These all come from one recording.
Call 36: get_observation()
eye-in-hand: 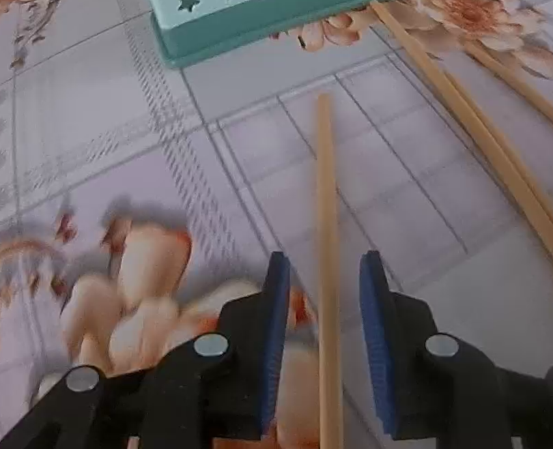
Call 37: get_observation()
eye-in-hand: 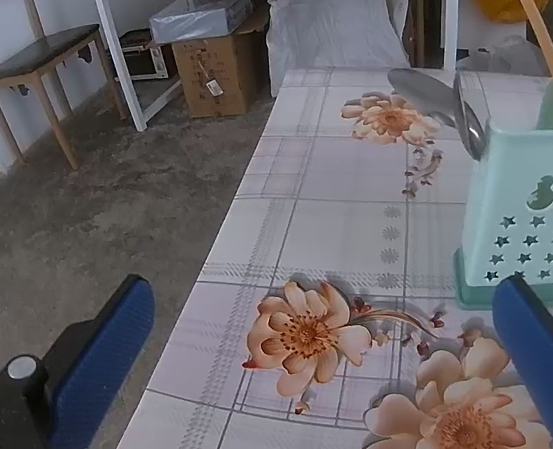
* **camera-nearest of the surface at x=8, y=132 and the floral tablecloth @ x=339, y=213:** the floral tablecloth @ x=339, y=213
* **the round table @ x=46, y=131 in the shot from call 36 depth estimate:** 18.4 centimetres
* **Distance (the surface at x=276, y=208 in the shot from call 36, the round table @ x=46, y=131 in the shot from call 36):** 12.5 centimetres
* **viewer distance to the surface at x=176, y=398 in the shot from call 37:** 25.4 centimetres
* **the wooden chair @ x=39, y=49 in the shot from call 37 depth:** 131.7 centimetres
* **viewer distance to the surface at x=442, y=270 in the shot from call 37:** 29.3 centimetres
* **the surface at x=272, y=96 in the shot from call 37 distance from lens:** 152.8 centimetres
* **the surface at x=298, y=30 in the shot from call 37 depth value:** 135.8 centimetres
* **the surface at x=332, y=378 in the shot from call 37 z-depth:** 25.0 centimetres
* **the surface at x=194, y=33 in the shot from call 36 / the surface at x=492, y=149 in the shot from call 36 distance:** 14.3 centimetres
